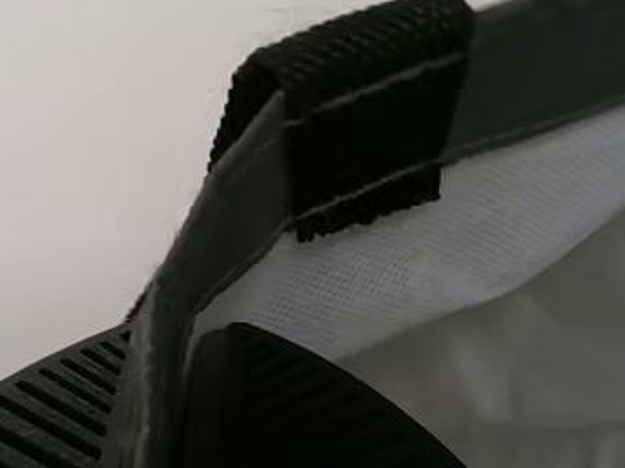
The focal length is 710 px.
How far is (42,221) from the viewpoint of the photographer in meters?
0.46

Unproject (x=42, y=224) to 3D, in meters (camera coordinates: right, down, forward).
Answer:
(-0.179, -0.006, 0.457)

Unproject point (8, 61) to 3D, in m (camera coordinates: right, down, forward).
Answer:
(-0.172, -0.098, 0.391)

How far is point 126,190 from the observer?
0.45 meters

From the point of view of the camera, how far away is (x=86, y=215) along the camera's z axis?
0.46 metres

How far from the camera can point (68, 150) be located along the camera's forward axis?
0.43 metres

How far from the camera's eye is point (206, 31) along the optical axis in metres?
0.39

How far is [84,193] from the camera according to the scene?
0.45 meters

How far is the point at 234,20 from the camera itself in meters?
0.39

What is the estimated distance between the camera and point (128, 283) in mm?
492

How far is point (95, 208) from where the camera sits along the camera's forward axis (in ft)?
1.49
